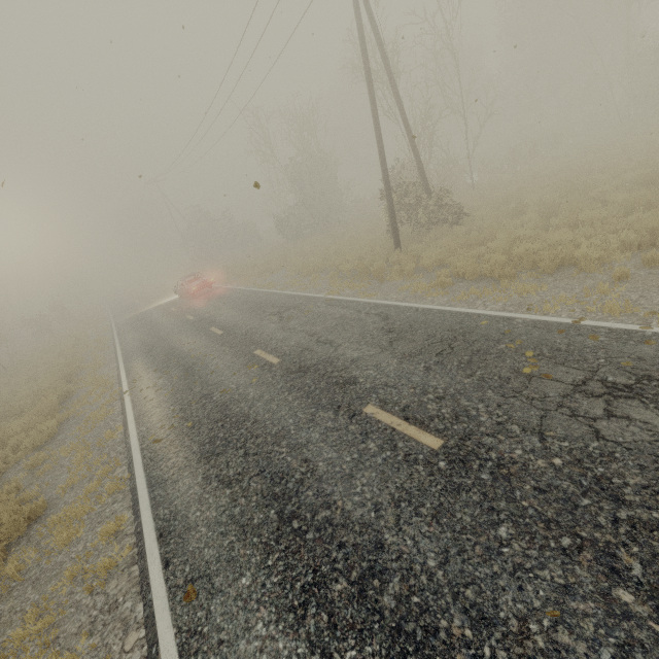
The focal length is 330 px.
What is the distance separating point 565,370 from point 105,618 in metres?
6.97

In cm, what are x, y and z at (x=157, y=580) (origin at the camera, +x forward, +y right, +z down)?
(419, -219, 319)

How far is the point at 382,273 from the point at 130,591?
33.8 feet

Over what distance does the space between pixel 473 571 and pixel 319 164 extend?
30187 millimetres

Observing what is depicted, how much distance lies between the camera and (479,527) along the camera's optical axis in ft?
10.7

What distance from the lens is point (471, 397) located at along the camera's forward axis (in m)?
4.88

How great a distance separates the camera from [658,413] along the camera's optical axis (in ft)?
12.0

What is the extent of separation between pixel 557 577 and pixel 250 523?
3.39m

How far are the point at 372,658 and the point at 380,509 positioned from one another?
4.25 feet

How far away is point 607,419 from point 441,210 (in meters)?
12.9

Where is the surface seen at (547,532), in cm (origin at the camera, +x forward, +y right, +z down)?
(302, 199, 186)

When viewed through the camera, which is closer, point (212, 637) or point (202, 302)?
point (212, 637)

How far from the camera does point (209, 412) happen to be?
742 cm

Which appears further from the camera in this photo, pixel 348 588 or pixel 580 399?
pixel 580 399

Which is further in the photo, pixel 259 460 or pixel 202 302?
pixel 202 302

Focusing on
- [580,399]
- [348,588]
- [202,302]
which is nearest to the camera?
[348,588]

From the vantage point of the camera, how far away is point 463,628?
8.71ft

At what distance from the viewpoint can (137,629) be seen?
3.84 metres

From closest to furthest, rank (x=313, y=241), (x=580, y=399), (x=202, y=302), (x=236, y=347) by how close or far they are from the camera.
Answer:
1. (x=580, y=399)
2. (x=236, y=347)
3. (x=202, y=302)
4. (x=313, y=241)

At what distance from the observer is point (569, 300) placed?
22.0 feet

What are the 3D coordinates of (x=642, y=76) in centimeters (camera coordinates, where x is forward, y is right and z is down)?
(1994, 1891, -1530)
